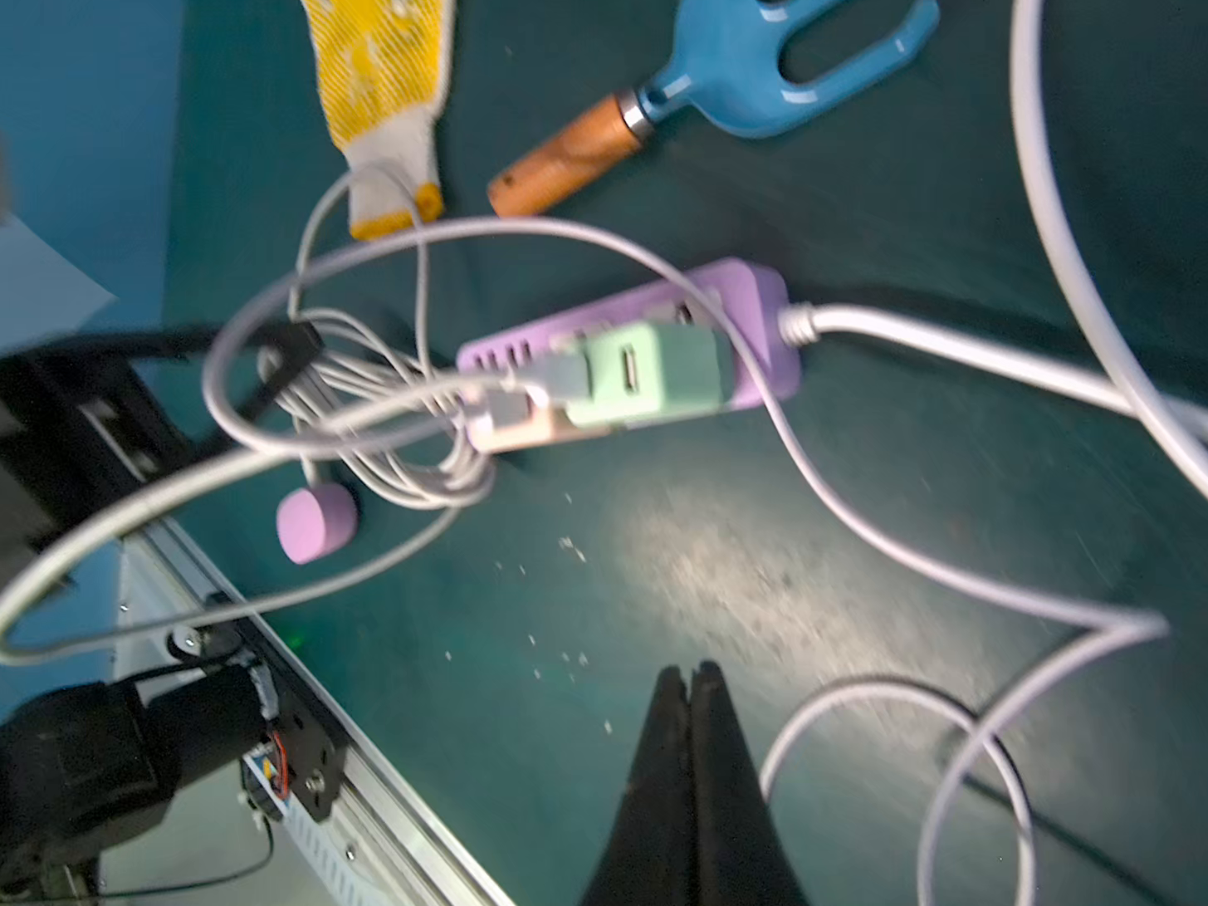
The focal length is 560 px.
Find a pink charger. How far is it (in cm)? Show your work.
Location: (315, 519)
Edges: (305, 487), (328, 554)
Apparent span = √((328 - 305)² + (554 - 487)²) = 71 px
Physical span ≈ 4.3 cm
Distance from the camera = focal length × physical span / apparent span = 560 × 4.3 / 71 = 33.9 cm
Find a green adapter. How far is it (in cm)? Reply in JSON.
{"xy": [657, 367], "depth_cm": 16.5}
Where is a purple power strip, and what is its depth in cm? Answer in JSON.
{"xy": [752, 291], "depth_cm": 19.5}
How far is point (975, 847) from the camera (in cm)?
19.7
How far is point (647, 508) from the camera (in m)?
0.26
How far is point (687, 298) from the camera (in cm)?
20.5
